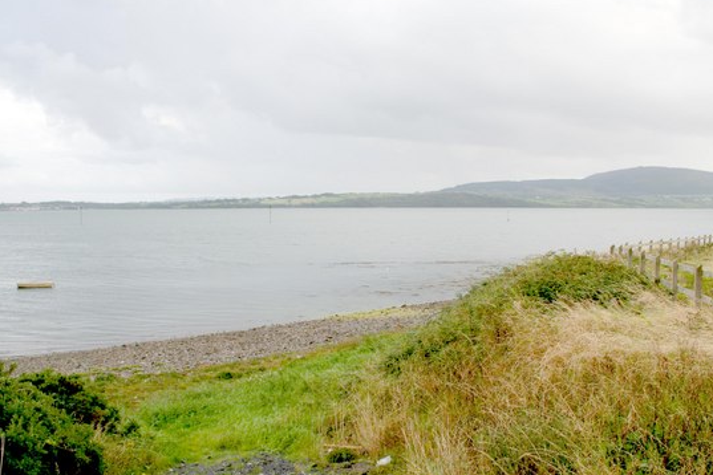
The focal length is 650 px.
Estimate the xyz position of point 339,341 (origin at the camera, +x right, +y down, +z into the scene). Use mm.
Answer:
(-676, 4101, 25521)

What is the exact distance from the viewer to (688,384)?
659cm

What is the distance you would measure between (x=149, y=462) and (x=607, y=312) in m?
7.12

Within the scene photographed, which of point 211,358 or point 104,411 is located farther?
point 211,358

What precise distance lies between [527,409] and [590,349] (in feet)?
4.57

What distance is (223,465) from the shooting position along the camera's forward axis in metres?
8.68

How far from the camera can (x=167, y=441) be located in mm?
10108

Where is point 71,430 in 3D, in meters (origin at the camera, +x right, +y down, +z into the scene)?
(-3.03, 2.06, 6.90)

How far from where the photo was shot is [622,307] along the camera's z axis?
12.3m

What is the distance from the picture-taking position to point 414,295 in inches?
1923

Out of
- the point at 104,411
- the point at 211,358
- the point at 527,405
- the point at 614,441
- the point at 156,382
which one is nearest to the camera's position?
the point at 614,441

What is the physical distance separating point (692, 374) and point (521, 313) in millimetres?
4281

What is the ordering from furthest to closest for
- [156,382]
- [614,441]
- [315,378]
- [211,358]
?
[211,358] → [156,382] → [315,378] → [614,441]

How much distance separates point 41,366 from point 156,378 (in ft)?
26.3

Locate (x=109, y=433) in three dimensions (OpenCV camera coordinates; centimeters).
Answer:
(-334, 265, 879)

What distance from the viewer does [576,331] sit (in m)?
8.91

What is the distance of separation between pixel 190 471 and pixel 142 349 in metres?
20.7

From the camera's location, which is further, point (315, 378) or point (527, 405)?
point (315, 378)

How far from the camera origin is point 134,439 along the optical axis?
29.3 feet

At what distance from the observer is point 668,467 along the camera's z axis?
5.74 m

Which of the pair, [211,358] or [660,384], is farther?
[211,358]

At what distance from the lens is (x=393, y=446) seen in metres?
8.36

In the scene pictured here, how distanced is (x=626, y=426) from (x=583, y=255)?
31.9 feet
